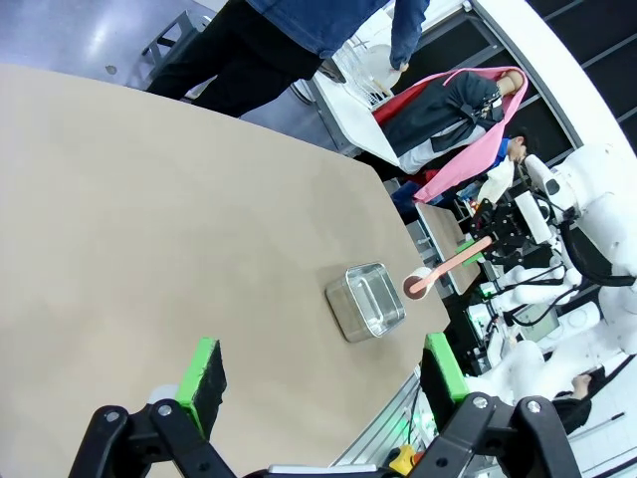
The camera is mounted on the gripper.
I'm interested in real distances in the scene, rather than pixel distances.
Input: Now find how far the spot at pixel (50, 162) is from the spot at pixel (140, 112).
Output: 18.4 centimetres
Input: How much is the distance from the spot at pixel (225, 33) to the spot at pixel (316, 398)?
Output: 97.7 centimetres
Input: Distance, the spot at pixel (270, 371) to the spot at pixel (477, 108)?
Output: 185.7 centimetres
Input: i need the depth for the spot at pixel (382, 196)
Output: 115.2 centimetres
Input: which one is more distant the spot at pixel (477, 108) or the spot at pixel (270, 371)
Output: the spot at pixel (477, 108)
